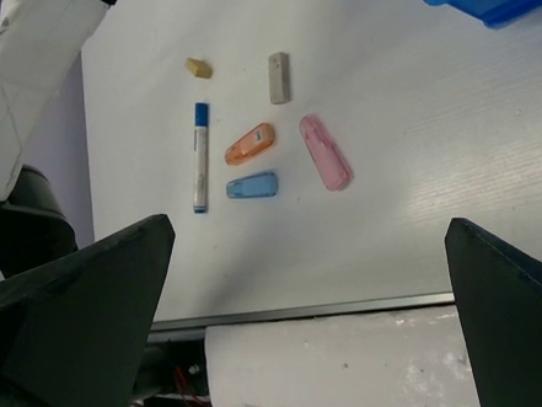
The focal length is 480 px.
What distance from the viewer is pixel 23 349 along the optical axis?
0.086 meters

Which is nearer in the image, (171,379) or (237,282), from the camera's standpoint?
(237,282)

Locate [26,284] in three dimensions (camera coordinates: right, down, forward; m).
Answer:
(-0.046, 0.015, 0.098)

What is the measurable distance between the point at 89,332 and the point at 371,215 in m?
0.353

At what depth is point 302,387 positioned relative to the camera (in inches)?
19.78

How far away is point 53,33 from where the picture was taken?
357 mm

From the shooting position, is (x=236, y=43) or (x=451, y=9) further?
(x=236, y=43)

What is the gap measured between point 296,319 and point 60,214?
249mm

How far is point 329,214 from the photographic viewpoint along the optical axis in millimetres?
475

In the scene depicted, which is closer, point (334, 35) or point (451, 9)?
point (451, 9)

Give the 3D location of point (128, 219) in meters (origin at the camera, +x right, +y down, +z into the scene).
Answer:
(-0.230, 0.024, 0.820)

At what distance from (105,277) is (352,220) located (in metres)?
0.358

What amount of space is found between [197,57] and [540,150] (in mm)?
472

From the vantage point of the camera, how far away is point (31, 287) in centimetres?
9.6

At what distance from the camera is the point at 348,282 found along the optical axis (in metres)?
0.460

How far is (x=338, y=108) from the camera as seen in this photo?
18.17 inches

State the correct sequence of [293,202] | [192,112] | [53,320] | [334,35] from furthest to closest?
[192,112]
[293,202]
[334,35]
[53,320]

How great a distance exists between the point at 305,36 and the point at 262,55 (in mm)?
72

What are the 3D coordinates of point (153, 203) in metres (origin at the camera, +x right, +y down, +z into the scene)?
(-0.176, -0.002, 0.754)

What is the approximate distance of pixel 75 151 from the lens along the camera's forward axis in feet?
3.245

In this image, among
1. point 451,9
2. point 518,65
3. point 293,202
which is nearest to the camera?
point 518,65

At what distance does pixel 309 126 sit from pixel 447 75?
0.512 feet

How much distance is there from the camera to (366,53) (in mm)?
432
